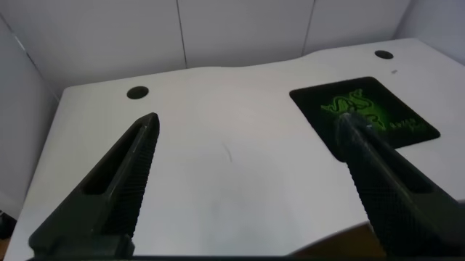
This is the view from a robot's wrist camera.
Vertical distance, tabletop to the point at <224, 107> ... 0.0 cm
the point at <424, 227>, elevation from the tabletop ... 33.0 cm
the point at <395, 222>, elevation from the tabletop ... 31.9 cm
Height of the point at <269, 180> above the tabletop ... 0.0 cm
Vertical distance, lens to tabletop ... 39.6 cm
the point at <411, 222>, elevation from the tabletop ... 32.6 cm
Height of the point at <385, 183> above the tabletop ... 32.4 cm
